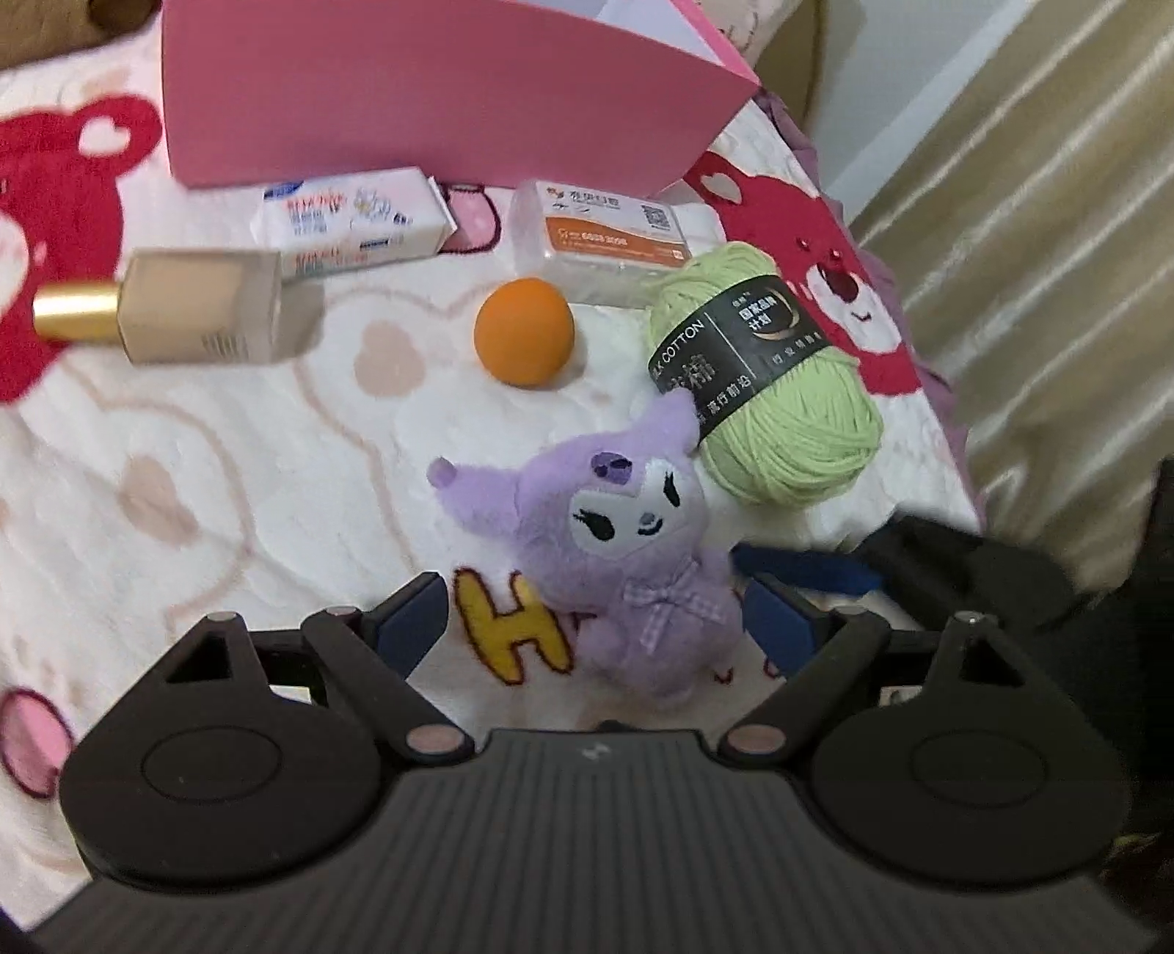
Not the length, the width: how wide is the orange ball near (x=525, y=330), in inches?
1.5 in

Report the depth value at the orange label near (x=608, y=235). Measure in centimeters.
24.0 cm

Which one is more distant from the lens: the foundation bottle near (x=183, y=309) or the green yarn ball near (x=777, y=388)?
The green yarn ball

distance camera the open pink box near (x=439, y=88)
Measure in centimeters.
17.7 cm

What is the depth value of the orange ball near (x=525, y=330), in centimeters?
19.5 cm

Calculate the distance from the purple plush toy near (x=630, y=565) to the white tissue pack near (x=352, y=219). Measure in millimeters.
170 mm

